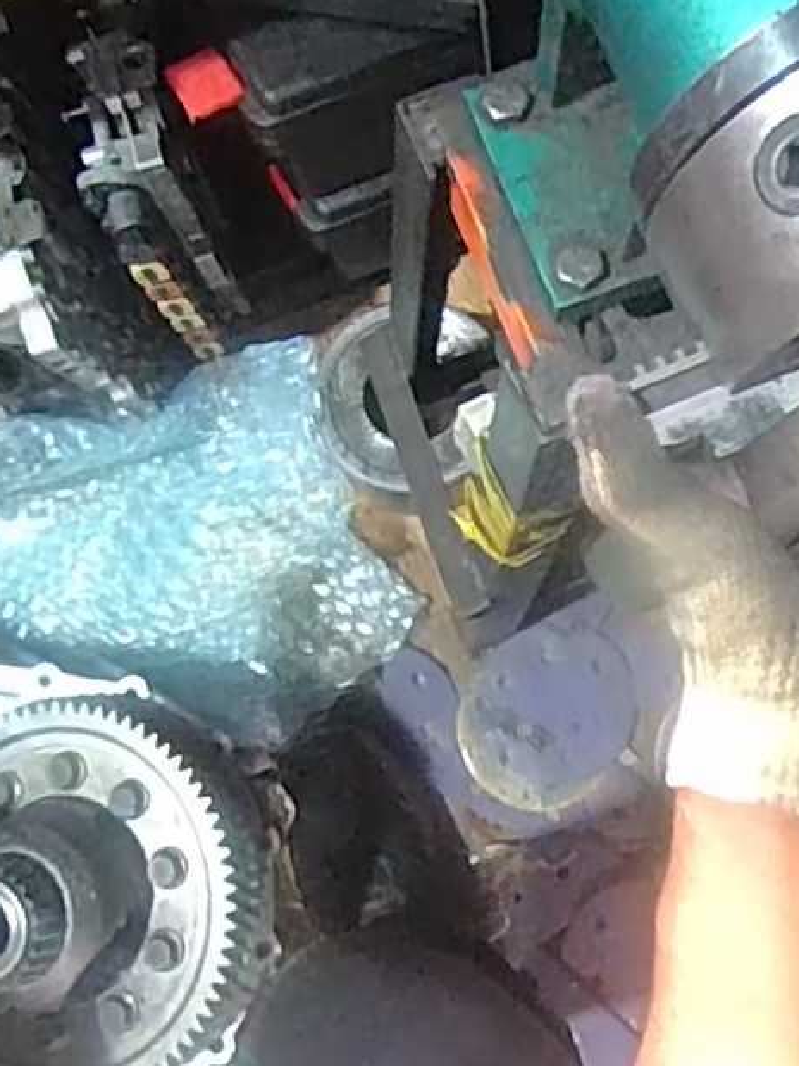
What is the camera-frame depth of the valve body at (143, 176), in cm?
73.8
